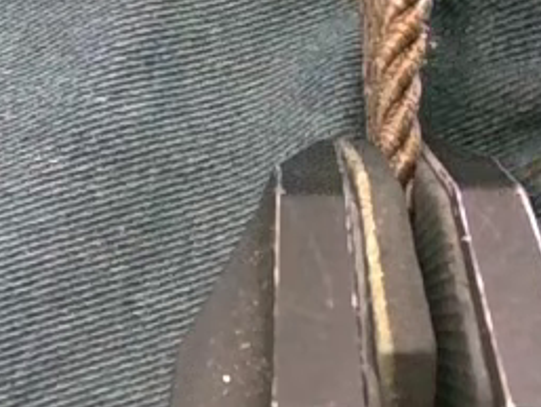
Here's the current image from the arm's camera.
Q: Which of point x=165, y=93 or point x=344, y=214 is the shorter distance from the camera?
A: point x=344, y=214
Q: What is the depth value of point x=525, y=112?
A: 99 millimeters
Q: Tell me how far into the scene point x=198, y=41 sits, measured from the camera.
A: 109 millimeters
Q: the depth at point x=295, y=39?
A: 109 millimeters
